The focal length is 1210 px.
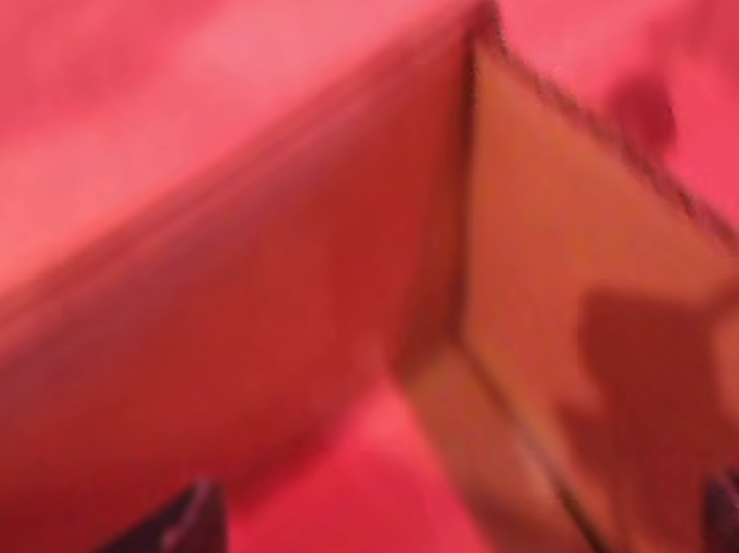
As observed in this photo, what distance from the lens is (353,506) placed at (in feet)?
1.058

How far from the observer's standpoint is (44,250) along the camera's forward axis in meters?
0.390

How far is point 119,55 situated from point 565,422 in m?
0.220

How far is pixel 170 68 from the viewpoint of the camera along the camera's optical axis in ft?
1.386

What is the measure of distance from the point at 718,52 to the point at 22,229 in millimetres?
242

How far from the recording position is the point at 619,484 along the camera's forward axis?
29.1 centimetres

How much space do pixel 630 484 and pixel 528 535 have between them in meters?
0.043

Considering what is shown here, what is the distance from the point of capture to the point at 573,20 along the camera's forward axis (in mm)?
425

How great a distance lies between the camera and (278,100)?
414 millimetres

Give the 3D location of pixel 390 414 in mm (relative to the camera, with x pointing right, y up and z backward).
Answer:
(6, -39, -338)

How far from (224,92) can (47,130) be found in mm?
60

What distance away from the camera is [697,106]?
405mm

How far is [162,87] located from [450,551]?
0.195m

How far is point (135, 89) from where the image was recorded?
419 millimetres

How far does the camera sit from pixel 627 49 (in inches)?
16.46

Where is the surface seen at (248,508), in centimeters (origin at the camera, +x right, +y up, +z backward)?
(-3.2, -6.2, -32.5)

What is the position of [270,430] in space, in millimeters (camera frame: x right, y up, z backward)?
(-24, -37, -292)
